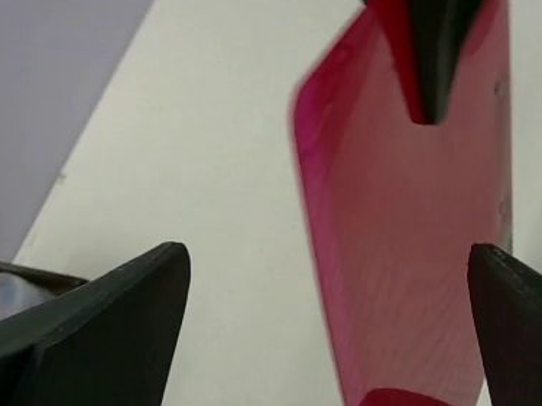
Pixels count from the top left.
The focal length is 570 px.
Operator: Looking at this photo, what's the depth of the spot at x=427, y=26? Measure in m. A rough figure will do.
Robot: ~0.17 m
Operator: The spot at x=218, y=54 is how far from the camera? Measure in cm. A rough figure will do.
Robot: ~75 cm
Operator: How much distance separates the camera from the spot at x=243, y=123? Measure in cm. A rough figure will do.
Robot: ~67 cm
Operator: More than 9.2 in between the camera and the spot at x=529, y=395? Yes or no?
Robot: No
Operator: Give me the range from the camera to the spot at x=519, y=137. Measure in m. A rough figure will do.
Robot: ~0.51 m
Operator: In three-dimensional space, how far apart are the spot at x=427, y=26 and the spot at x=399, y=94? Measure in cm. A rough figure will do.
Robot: ~2 cm
